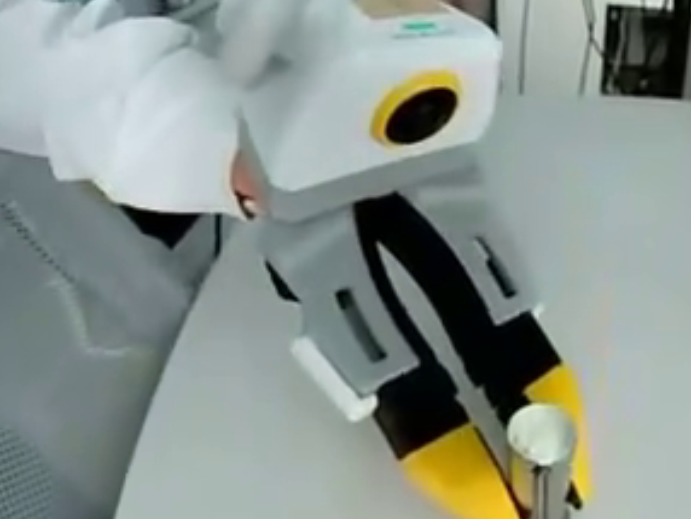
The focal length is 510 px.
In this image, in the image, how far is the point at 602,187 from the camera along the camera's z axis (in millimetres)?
321

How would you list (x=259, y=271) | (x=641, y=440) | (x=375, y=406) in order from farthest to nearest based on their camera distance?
(x=259, y=271) > (x=641, y=440) > (x=375, y=406)

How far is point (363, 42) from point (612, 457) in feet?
0.564

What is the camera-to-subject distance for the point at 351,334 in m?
0.153

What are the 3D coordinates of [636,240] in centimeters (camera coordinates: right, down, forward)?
(16.8, -1.6, 26.8)

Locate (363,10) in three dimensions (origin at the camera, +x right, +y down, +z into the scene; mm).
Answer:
(0, -65, 124)

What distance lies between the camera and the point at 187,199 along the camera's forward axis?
22.6cm

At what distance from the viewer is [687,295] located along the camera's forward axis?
0.225 meters

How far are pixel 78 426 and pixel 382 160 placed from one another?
22.0 centimetres

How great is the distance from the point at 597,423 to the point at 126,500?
0.731 feet

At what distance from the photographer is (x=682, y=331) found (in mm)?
208

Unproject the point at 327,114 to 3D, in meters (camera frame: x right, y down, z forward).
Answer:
(-0.006, -0.038, 0.131)

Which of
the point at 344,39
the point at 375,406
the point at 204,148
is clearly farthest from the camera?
the point at 204,148

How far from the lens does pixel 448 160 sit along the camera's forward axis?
0.560 ft

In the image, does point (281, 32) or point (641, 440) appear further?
point (641, 440)

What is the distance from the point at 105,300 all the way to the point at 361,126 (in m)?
0.217

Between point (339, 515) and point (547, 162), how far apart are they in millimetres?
290

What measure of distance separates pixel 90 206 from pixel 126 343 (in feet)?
0.280

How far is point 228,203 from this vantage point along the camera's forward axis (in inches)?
8.81

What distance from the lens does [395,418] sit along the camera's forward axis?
0.476 ft

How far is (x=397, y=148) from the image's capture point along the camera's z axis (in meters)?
0.148

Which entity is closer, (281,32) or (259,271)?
(281,32)

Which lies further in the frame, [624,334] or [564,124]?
[564,124]
